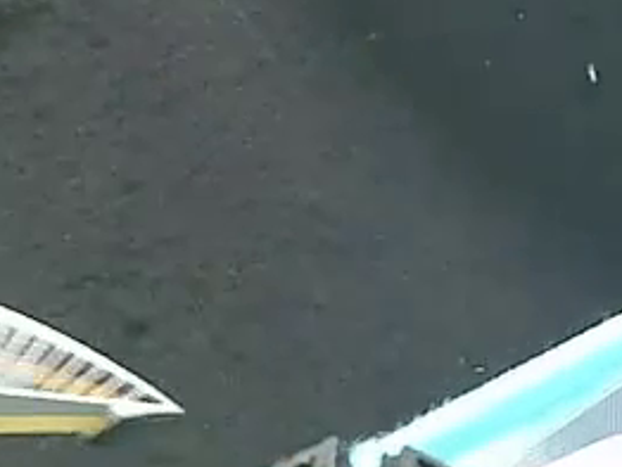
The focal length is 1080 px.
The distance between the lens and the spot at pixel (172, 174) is 41.6 centimetres.
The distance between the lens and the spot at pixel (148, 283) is 39.2 centimetres.
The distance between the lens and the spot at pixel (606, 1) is 51.1 centimetres.
